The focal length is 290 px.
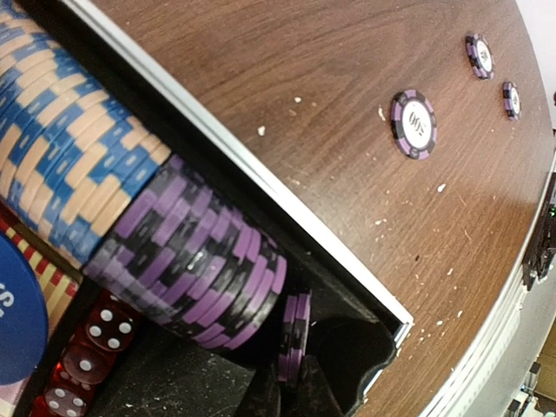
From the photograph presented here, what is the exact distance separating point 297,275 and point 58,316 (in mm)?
78

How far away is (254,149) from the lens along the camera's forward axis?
0.109 meters

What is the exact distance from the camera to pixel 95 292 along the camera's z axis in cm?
7.2

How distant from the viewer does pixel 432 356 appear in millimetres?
197

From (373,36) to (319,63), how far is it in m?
0.043

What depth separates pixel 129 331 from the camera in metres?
0.076

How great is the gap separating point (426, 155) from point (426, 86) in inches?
1.73

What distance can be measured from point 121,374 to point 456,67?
0.861ft

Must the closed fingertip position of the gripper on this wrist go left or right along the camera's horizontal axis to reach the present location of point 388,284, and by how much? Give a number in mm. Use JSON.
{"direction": "right", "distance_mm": 57}

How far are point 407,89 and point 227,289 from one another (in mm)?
146

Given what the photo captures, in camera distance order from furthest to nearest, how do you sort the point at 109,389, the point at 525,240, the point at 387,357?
the point at 525,240 > the point at 387,357 > the point at 109,389

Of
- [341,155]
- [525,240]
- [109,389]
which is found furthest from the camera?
[525,240]

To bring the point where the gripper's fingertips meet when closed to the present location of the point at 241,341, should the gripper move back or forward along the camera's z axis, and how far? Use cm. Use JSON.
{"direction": "back", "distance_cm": 2.5}

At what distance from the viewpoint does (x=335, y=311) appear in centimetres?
12.0

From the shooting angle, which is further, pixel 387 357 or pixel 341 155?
pixel 341 155

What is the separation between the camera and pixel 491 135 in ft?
0.657

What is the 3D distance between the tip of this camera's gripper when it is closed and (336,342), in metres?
0.034

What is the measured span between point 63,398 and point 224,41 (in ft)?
0.468

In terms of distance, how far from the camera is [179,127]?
0.227 ft

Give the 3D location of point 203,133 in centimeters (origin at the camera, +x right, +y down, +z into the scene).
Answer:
(-2.0, -2.1, 6.8)

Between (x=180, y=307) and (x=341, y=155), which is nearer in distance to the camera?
(x=180, y=307)

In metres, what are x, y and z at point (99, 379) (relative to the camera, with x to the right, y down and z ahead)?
(-0.060, 0.052, 0.072)

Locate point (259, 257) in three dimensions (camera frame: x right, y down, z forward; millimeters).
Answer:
(-6, 10, 71)

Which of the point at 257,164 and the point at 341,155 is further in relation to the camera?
the point at 341,155

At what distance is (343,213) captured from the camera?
0.133 m

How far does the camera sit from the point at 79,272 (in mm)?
68

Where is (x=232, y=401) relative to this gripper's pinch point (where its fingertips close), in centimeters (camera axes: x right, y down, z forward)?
(-2.5, 3.0, 2.0)
